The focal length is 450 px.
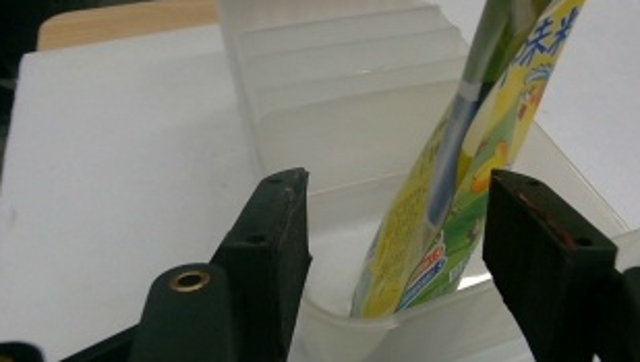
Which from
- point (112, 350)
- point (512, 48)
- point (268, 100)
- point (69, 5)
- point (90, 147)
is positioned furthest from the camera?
point (69, 5)

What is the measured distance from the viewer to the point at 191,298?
6.6cm

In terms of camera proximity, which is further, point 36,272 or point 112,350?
point 36,272

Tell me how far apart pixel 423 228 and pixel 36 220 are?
0.727ft

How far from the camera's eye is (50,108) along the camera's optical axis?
0.31 metres

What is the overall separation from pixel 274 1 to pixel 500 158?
0.18 metres

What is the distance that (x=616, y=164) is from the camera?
0.884 ft

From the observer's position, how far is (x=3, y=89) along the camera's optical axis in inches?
47.45

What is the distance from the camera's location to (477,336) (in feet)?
0.55

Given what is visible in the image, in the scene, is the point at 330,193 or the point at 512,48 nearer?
the point at 512,48

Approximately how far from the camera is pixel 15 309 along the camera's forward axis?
21.8 centimetres

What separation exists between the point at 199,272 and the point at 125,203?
0.678ft

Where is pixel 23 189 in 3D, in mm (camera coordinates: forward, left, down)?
(266, 167, 5)

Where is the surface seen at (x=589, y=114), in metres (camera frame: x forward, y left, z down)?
(0.299, -0.188, -0.046)

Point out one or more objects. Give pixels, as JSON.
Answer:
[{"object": "pouch", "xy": [464, 181]}]

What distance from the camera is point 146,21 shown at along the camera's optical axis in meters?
0.42

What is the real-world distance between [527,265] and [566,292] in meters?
0.01

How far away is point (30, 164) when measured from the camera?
279 mm
